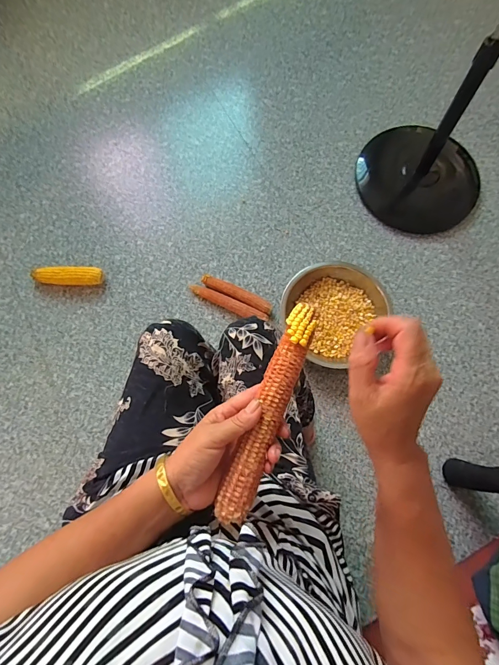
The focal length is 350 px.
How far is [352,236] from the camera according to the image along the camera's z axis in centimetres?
102.3

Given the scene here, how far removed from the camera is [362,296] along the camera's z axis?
0.940m

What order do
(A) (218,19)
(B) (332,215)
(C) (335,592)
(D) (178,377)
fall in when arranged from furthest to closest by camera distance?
(A) (218,19)
(B) (332,215)
(D) (178,377)
(C) (335,592)

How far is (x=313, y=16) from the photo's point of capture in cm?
127.3

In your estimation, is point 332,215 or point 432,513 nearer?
point 432,513

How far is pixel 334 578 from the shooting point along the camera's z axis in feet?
1.242

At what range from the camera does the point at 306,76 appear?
1.188 meters

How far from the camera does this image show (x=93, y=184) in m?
1.065

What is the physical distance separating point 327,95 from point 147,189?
688mm

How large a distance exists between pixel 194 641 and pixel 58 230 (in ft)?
3.598

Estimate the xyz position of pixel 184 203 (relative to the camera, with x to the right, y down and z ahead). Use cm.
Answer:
(-19.9, -39.3, 105.0)

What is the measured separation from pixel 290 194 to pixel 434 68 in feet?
2.375

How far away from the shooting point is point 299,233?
3.357ft

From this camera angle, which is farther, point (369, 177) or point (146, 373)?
point (369, 177)

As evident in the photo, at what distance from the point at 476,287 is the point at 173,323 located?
887 millimetres

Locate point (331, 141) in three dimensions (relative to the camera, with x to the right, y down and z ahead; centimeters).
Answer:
(26.4, -61.5, 111.4)

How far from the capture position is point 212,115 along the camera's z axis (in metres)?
1.146

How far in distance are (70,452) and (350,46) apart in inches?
62.59

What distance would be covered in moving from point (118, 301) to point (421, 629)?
91.4 cm

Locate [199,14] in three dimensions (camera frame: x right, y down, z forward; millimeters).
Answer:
(-185, -1184, 1282)

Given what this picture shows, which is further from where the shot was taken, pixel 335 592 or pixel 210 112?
pixel 210 112

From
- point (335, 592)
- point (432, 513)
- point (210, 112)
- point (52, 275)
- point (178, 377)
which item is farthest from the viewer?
point (210, 112)

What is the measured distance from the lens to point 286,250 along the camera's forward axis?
100.5cm
